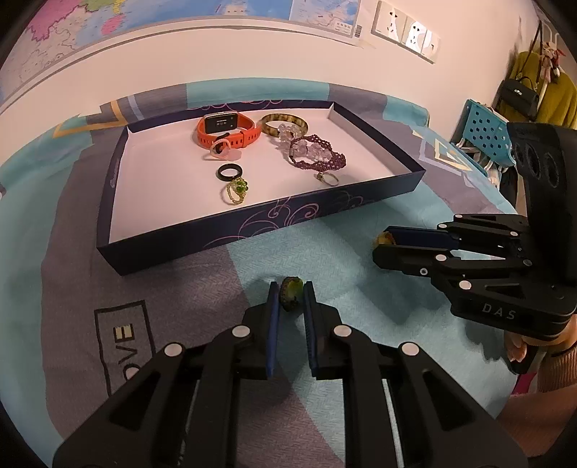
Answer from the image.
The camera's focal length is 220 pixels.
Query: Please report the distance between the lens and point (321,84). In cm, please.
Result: About 34 cm.
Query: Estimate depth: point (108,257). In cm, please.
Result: About 10 cm.
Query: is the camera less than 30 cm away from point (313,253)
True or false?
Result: True.
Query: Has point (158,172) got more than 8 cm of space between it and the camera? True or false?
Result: True.
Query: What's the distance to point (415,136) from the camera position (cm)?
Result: About 37 cm.
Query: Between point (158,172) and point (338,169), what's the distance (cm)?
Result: About 18 cm.
